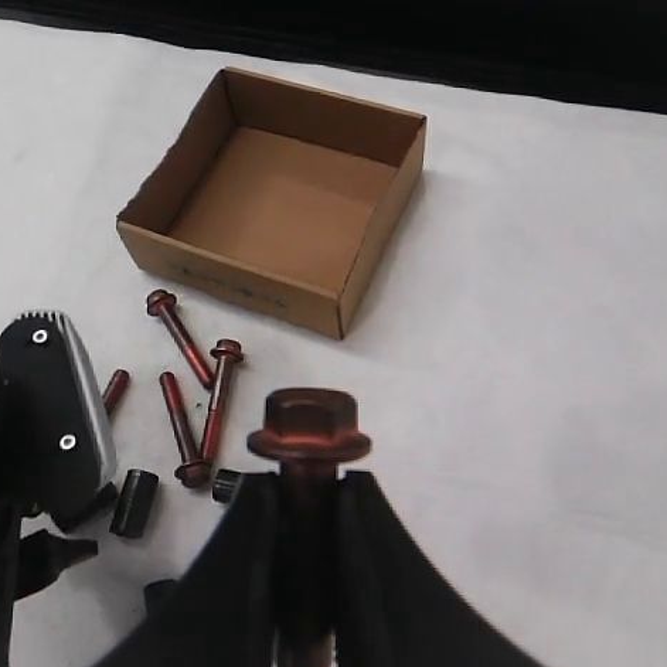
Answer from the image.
Side to side, the width of the brown cardboard box is about 6.1 inches.
Of the pair the brown cardboard box and the copper bolt, the one farther out is the brown cardboard box.
The direct distance between the brown cardboard box located at (x=228, y=283) and the copper bolt located at (x=308, y=426) works out to 12.5 inches.
